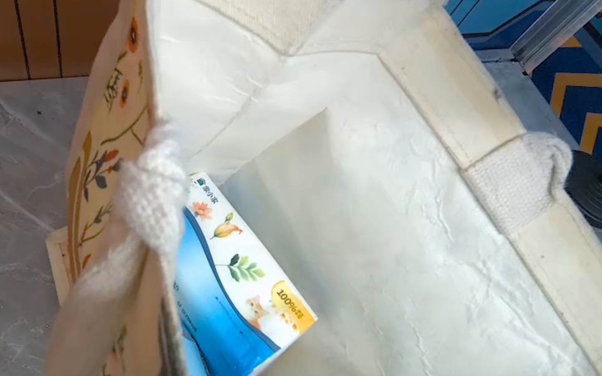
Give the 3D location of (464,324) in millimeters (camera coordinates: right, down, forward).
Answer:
(94, 78, 271)

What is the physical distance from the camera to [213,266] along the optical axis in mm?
277

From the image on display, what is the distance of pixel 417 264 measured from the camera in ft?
0.910

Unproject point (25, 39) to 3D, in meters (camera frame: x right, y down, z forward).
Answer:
(-0.282, -0.144, 0.391)

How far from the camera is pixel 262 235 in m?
0.331

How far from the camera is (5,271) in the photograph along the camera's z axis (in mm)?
313

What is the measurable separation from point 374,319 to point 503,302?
0.080 m

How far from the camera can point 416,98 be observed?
0.245m

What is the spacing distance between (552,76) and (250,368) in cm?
83.8

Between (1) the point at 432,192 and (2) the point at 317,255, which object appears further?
(2) the point at 317,255

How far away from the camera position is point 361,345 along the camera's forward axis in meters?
0.309

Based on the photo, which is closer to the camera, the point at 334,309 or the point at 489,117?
the point at 489,117

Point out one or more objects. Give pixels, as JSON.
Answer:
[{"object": "loop handle", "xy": [76, 341]}]

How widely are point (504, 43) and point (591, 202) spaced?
0.324 m

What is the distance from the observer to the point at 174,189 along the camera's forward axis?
0.273 ft

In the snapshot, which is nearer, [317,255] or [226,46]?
[226,46]

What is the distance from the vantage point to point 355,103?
261mm

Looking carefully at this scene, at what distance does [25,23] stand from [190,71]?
31.1cm
